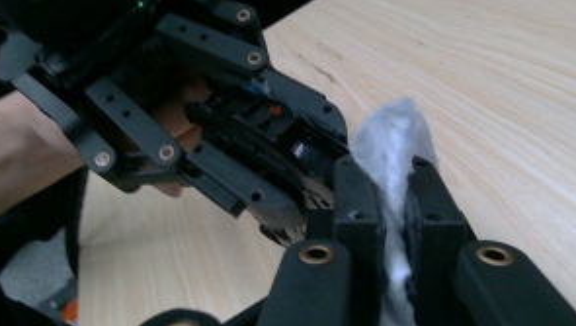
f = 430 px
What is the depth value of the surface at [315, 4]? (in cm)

53.8 centimeters

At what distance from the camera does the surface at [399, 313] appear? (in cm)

7.8 centimeters

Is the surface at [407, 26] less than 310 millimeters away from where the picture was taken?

no

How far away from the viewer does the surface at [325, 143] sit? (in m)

0.137 meters

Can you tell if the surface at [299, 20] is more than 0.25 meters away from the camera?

yes

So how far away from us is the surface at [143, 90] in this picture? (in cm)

18.5 centimeters

